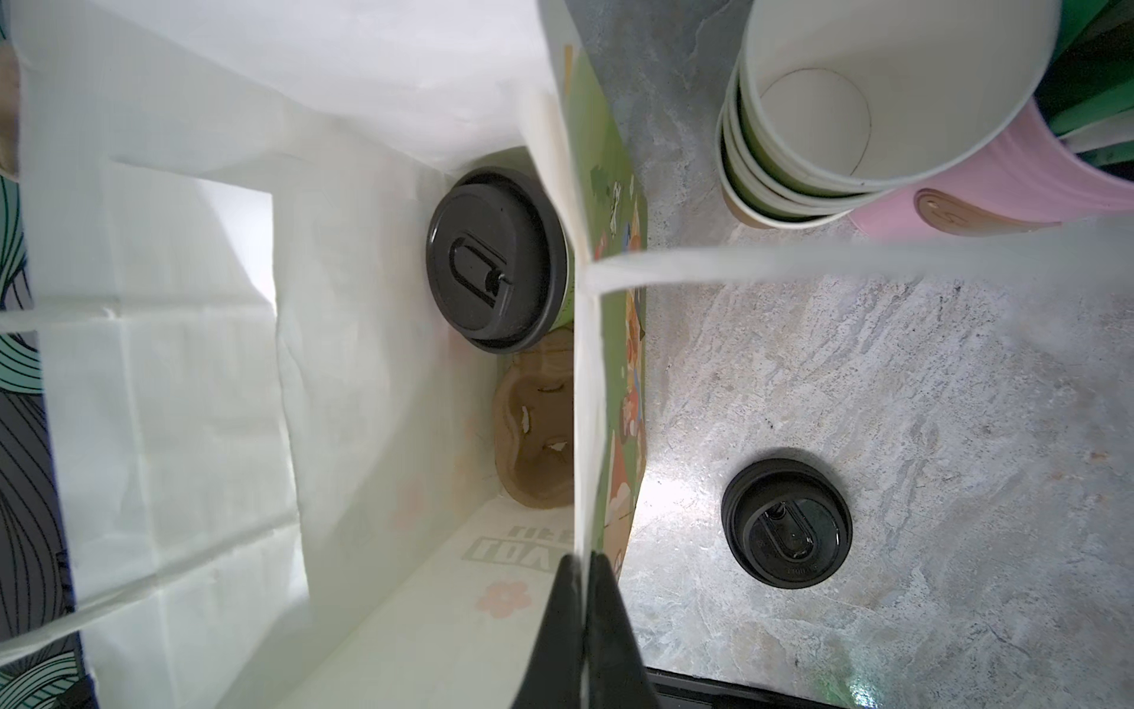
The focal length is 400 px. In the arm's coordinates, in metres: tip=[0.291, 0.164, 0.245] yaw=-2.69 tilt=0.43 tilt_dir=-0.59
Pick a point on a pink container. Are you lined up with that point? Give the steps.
Pink container: at (1022, 185)
Going straight down, the gripper lands at: (645, 384)
Error right in the picture ≈ 0.152 m
Error up in the picture ≈ 0.103 m
Picture right, in the arm's axes = (cos(yaw), sin(yaw)) = (cos(-2.69), sin(-2.69)) = (-0.900, -0.436)
Picture up, in the arm's axes = (-sin(yaw), cos(yaw)) = (0.436, -0.900)
Move = error right × picture right + error up × picture up = 0.152 × (-0.900, -0.436) + 0.103 × (0.436, -0.900) = (-0.092, -0.159) m
Target = tip + move = (0.291, 0.164) + (-0.092, -0.159) = (0.199, 0.005) m
Distance to move = √((-0.092)² + (-0.159)²) = 0.184 m
Lined up (within 0.02 m)? 0.184 ≥ 0.02, so no
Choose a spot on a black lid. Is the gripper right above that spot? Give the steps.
Black lid: at (785, 513)
Going straight down, the gripper lands at: (645, 384)
Error right in the picture ≈ 0.103 m
Error up in the picture ≈ -0.081 m
Picture right, in the arm's axes = (cos(yaw), sin(yaw)) = (cos(-2.69), sin(-2.69)) = (-0.900, -0.436)
Picture up, in the arm's axes = (-sin(yaw), cos(yaw)) = (0.436, -0.900)
Move = error right × picture right + error up × picture up = 0.103 × (-0.900, -0.436) + (-0.081) × (0.436, -0.900) = (-0.128, 0.028) m
Target = tip + move = (0.291, 0.164) + (-0.128, 0.028) = (0.163, 0.192) m
Distance to move = √((-0.128)² + 0.028²) = 0.131 m
Lined up (within 0.02 m)? 0.131 ≥ 0.02, so no
